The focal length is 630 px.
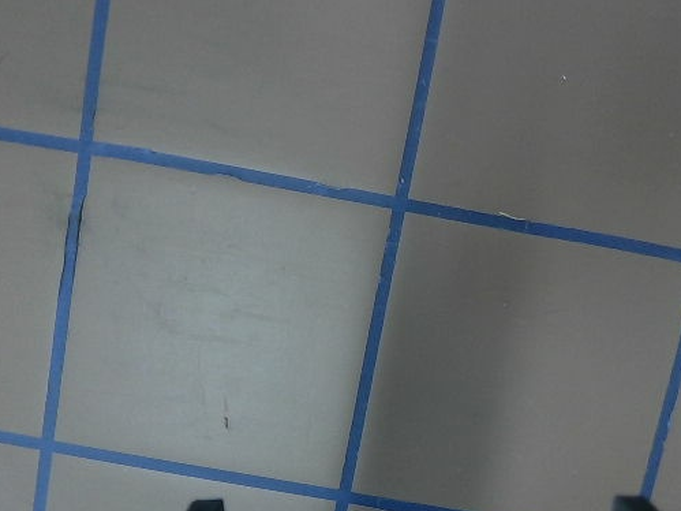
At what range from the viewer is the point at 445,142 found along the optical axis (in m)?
0.475

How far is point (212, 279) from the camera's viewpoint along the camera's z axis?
491 mm

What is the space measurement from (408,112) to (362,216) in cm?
8.5

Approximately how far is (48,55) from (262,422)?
12.58 inches

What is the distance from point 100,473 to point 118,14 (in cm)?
35.3

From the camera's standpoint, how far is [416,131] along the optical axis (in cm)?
47.5

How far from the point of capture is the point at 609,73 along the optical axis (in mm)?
467

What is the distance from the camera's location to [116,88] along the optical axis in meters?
0.481

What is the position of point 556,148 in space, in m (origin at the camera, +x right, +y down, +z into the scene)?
(0.162, -0.081, 0.473)

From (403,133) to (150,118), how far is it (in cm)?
18.9

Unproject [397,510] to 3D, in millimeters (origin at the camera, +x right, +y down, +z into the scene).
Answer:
(46, 206, 501)

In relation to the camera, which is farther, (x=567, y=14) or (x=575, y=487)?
(x=575, y=487)

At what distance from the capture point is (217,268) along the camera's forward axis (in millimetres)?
490

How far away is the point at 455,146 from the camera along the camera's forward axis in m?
0.475

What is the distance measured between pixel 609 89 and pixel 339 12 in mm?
208

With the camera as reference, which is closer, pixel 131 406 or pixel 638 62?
pixel 638 62

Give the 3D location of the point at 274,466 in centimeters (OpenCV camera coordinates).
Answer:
(-5.2, 16.9, 50.2)

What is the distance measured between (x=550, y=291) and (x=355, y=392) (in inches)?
6.75

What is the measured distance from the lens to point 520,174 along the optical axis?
0.475 meters

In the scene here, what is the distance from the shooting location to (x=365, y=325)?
0.489 meters
